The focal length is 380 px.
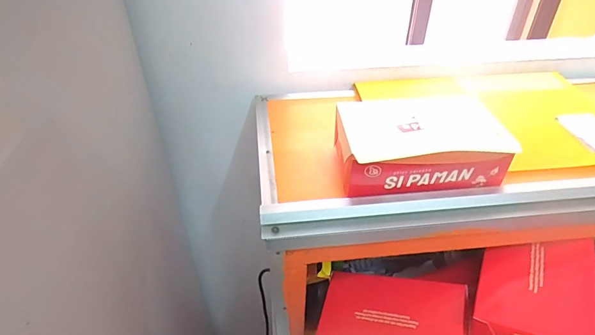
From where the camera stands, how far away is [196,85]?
654mm

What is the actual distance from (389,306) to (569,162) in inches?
11.49

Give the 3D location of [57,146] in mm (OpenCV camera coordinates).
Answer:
(-292, -26, 465)

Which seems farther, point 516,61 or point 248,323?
point 248,323

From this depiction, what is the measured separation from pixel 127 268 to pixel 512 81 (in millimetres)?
762

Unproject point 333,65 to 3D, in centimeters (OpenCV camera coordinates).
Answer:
(6.0, -16.8, 63.0)

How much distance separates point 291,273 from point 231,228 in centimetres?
46.4

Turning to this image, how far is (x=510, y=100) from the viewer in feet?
1.921

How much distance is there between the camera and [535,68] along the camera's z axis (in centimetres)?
64.9

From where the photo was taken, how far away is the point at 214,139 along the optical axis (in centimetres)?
72.8

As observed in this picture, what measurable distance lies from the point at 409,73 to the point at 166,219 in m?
0.538

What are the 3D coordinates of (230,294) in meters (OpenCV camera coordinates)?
(-0.176, 0.335, 1.006)

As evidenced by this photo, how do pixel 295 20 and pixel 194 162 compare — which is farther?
pixel 194 162

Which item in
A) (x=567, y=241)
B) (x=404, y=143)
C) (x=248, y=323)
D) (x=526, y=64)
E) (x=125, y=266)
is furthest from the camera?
(x=248, y=323)

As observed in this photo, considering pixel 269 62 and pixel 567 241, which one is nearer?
pixel 567 241

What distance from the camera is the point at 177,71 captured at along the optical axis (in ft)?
2.033

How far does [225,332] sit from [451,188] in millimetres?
854

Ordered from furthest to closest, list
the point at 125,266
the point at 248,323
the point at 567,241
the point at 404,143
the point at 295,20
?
the point at 248,323 → the point at 125,266 → the point at 295,20 → the point at 567,241 → the point at 404,143

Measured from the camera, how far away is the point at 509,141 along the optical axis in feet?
1.289

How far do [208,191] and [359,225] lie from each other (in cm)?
44.7

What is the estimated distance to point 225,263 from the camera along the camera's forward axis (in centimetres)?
94.5

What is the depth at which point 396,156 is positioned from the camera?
37.7 centimetres

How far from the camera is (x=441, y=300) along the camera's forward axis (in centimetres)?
45.2
